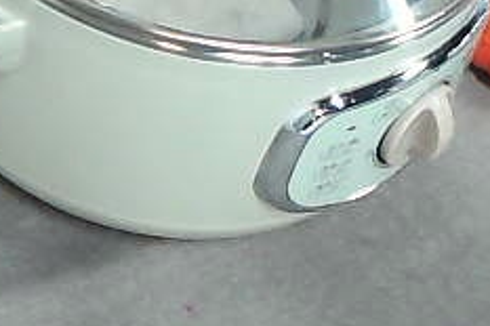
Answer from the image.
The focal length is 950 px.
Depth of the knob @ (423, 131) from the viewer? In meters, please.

Approx. 0.369 m.

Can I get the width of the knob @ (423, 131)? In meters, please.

Approx. 0.034 m.

